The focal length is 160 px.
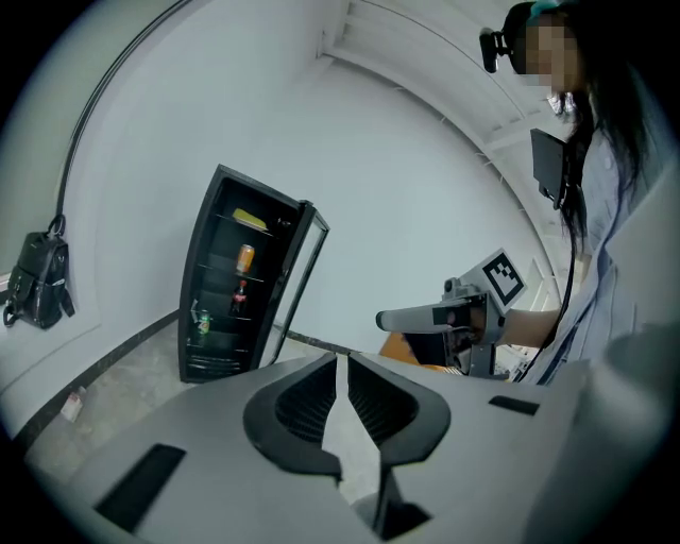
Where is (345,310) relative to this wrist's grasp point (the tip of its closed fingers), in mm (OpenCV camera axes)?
(38, 308, 1340)

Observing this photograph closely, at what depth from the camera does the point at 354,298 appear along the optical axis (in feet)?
4.707

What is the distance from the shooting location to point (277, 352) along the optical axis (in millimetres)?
1064

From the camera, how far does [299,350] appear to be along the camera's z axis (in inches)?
52.99

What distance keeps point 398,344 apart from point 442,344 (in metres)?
1.445

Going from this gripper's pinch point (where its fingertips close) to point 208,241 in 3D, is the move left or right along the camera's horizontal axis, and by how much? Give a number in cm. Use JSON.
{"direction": "left", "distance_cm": 63.8}

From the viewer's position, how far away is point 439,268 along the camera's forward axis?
1.502 meters

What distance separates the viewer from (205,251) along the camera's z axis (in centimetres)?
61.7

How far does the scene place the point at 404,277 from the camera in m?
1.464

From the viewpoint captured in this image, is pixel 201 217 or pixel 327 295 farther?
pixel 327 295

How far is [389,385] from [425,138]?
6.519 ft

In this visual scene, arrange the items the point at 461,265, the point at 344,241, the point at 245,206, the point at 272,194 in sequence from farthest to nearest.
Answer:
the point at 461,265
the point at 344,241
the point at 245,206
the point at 272,194

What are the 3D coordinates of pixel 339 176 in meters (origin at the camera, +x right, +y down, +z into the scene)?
(-0.011, -0.770, 1.191)

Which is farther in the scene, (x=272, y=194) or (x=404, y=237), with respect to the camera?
(x=404, y=237)

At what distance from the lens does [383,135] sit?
1.165m

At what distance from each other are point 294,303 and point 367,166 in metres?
1.232

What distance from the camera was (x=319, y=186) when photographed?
1183 mm

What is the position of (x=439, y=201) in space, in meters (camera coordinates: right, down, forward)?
(0.972, -0.696, 1.366)

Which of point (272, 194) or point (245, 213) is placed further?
point (245, 213)

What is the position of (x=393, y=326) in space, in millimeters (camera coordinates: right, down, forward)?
(56, 58, 160)

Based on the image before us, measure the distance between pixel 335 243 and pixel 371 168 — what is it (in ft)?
2.373

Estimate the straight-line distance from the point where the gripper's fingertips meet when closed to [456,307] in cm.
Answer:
12.8

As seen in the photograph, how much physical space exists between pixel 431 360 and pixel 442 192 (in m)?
1.721

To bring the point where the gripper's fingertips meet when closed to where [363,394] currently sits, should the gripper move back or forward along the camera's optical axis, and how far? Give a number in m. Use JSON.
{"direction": "back", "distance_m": 0.026}

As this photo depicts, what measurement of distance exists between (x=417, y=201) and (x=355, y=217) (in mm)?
619

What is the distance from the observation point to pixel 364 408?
82 millimetres

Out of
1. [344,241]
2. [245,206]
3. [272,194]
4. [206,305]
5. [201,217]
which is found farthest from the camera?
[344,241]
